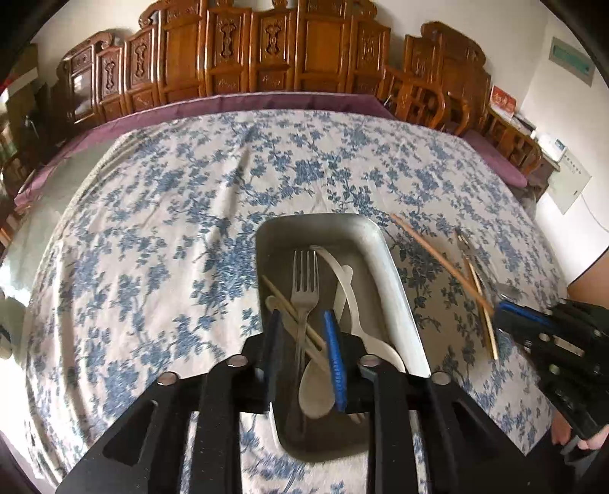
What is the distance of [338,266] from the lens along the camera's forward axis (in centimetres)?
23.2

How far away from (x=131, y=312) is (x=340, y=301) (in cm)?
22.6

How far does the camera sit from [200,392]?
6.8 centimetres

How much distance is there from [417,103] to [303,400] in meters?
1.017

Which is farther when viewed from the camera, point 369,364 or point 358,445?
point 358,445

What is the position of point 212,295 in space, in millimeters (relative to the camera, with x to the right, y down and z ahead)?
(-94, 37, 226)

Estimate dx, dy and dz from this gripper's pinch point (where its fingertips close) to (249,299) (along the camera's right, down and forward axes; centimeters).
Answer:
(-5.4, 0.6, 9.7)

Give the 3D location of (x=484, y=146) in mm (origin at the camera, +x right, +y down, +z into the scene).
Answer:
(975, -609, 871)

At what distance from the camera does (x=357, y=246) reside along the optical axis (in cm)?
25.5

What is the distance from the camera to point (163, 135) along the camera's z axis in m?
0.411

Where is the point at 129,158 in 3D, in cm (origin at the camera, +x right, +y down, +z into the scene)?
(-37.4, -21.5, 36.3)

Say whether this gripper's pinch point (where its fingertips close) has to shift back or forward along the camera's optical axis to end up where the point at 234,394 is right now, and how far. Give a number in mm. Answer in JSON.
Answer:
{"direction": "back", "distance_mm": 65}

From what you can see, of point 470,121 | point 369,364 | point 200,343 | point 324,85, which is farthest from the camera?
point 324,85

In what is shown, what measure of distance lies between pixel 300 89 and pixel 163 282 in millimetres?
1139

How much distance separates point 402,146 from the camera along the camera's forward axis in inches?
17.88

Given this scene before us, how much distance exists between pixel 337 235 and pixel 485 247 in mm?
272

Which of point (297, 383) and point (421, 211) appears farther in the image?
point (421, 211)

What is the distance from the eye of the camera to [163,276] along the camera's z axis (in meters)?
0.230

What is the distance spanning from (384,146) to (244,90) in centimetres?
89.6

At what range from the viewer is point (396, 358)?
0.183m

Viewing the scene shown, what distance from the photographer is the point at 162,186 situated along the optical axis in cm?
31.1

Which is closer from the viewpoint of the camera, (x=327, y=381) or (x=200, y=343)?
(x=327, y=381)

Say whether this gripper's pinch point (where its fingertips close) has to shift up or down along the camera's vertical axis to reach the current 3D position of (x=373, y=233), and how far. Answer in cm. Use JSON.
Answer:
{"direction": "up", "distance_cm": 6.0}

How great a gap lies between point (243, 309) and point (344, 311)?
9.8 cm

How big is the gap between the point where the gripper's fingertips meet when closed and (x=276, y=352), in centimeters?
4.2

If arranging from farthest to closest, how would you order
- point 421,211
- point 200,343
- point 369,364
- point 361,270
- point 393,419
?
point 421,211 → point 361,270 → point 200,343 → point 369,364 → point 393,419

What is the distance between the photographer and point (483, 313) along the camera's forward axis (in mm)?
237
